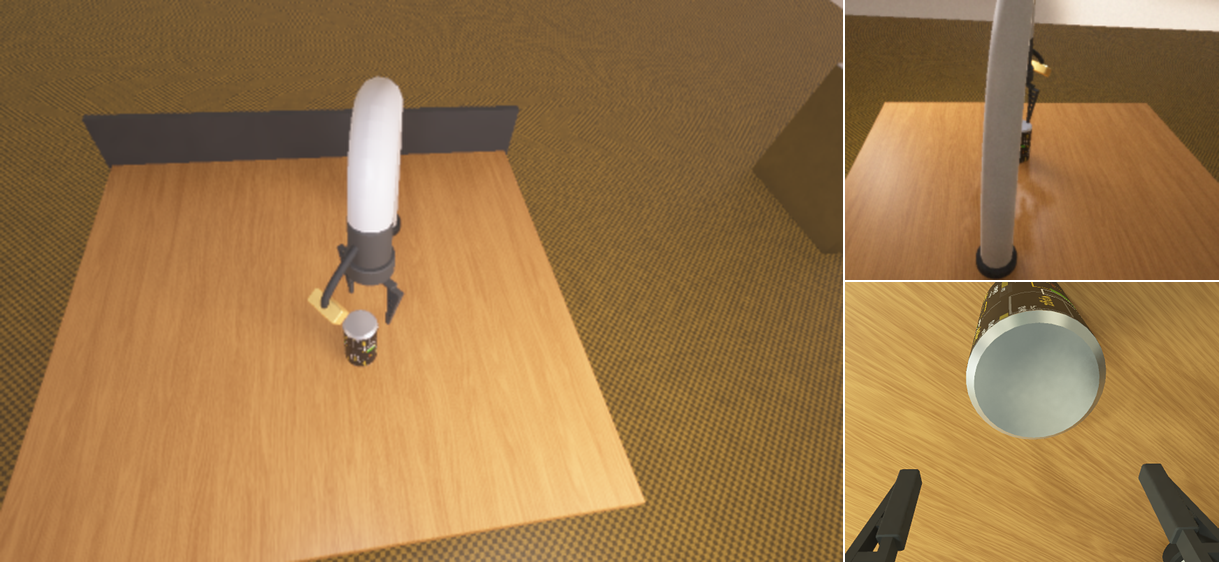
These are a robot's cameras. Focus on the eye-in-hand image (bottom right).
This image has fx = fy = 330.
Check the photo: how much farther is the spot at x=1044, y=524 than the spot at x=868, y=422? Answer: 0.088m
Distance of the can near x=1033, y=359 from the lens? Answer: 0.149m
For this image, determine the depth of the spot at x=945, y=434. Answer: 0.311m
Is the spot at x=979, y=356 nearer to the camera than the spot at x=873, y=372, or the other way round? Answer: The spot at x=979, y=356
Taking 0.18m as the threshold, is the spot at x=893, y=349 beyond it from the camera? Answer yes or no. Answer: Yes
